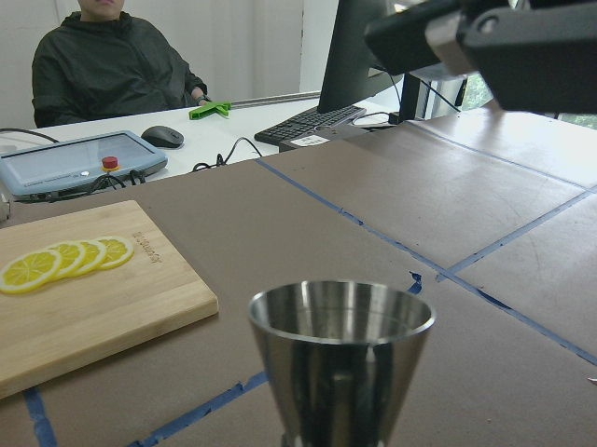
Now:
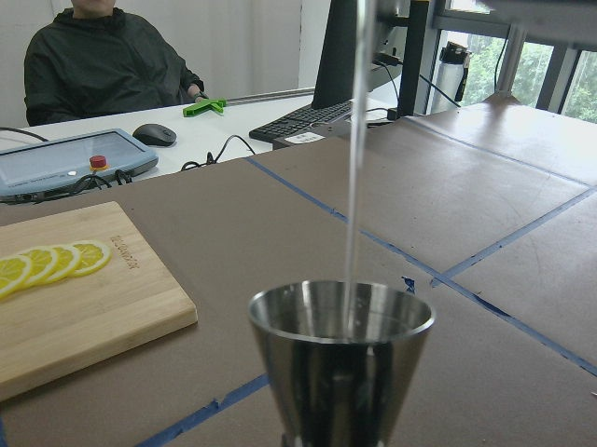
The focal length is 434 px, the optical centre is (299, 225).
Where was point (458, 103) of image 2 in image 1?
[458, 108]
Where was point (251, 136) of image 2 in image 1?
[257, 139]
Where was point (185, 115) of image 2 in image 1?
[191, 117]
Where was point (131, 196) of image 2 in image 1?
[147, 195]
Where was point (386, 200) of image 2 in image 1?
[392, 201]
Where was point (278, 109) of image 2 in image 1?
[282, 112]
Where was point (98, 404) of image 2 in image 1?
[131, 386]
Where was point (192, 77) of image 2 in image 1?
[195, 81]
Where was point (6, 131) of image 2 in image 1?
[15, 132]
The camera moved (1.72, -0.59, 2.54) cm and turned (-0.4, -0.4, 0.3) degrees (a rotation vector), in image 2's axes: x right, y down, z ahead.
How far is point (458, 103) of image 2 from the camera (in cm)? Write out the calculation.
Match in image 1: (458, 108)
Lens distortion: small
With the camera's turn undone = (458, 108) rotated by (0.4, 0.4, -0.3) degrees = (461, 104)
Disparity in x = 461 - 458 = 3 px, too small to triangulate
Depth ~ 118.4 cm
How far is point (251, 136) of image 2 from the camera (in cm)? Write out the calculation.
Match in image 1: (257, 139)
Lens distortion: small
With the camera's turn undone = (257, 139) rotated by (0.4, 0.4, -0.3) degrees = (260, 136)
Disparity in x = 260 - 251 = 9 px, too small to triangulate
Depth ~ 110.9 cm
